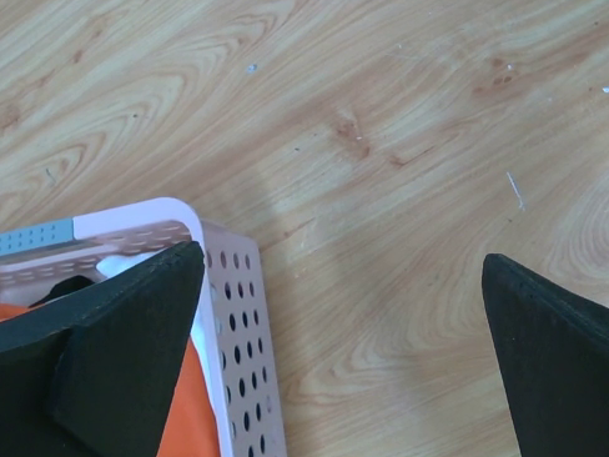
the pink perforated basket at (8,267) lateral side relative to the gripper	left
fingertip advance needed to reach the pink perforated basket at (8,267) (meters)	0.05
